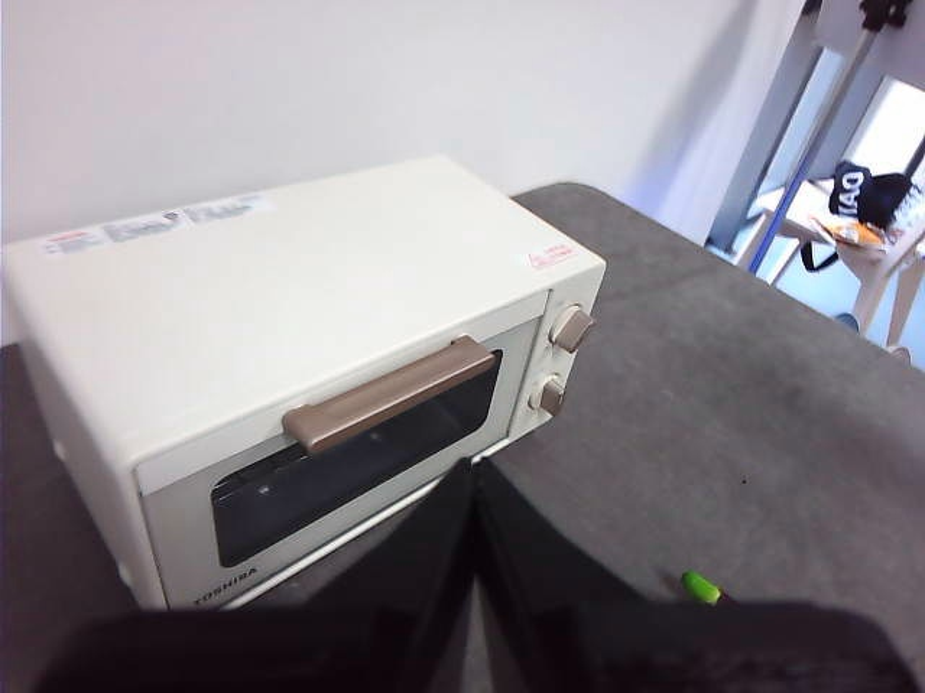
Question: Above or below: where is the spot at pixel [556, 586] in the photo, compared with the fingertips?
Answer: below

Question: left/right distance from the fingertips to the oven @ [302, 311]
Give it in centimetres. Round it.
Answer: left 11

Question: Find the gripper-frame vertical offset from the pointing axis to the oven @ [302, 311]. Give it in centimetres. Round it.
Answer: down 5

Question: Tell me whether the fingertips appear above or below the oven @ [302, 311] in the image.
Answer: below

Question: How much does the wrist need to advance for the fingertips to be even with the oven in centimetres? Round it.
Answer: 28

